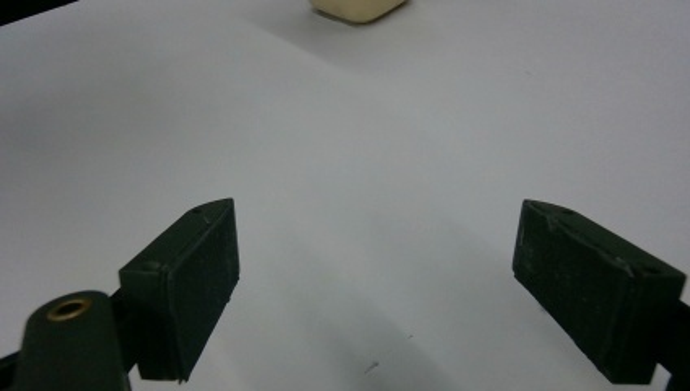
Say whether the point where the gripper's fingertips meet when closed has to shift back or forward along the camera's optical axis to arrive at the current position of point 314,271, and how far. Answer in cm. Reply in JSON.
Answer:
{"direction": "forward", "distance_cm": 5.0}

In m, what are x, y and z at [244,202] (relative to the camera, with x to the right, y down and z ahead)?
(-0.054, 0.004, 0.193)

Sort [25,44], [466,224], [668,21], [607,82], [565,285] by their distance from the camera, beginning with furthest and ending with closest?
[25,44] → [668,21] → [607,82] → [466,224] → [565,285]

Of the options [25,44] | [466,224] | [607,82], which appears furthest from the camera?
[25,44]

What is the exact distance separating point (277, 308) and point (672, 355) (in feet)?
0.417

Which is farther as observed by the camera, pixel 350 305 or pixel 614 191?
pixel 614 191

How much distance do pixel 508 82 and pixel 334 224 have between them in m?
0.158

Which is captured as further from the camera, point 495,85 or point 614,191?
point 495,85

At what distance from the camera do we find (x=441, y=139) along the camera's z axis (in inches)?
8.22

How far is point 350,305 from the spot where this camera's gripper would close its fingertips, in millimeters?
56

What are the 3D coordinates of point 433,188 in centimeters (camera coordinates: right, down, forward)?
(4.7, -0.4, 18.6)

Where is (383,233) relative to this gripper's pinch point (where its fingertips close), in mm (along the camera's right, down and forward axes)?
(10, 12, 59)

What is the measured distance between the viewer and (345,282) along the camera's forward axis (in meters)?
0.158

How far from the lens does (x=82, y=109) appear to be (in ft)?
0.891

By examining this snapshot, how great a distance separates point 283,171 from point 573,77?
0.200 m

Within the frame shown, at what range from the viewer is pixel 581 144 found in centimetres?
19.5

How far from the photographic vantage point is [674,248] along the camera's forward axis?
151 mm

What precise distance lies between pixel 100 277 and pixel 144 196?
0.169 ft

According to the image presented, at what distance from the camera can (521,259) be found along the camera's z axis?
0.319ft

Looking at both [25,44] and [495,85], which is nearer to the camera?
[495,85]

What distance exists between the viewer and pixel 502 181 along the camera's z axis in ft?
0.604

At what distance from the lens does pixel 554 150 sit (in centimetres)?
19.4

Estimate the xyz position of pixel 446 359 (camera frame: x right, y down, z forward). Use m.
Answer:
(0.039, 0.062, 0.133)

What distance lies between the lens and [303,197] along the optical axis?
191 millimetres

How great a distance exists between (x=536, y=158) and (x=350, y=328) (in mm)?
135

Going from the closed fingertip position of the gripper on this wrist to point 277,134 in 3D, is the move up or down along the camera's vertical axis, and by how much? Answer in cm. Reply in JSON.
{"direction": "up", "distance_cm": 4.5}

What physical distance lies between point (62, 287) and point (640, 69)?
1.185ft
